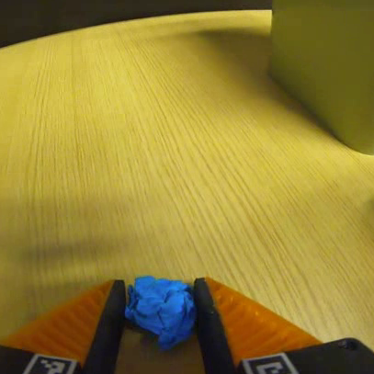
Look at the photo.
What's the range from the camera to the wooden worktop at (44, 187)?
19.3 cm
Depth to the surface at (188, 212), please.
18.8 cm
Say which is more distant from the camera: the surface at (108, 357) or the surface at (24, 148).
the surface at (24, 148)
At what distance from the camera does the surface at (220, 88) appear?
27.9 cm
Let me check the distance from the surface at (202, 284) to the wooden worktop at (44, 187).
13.3 cm
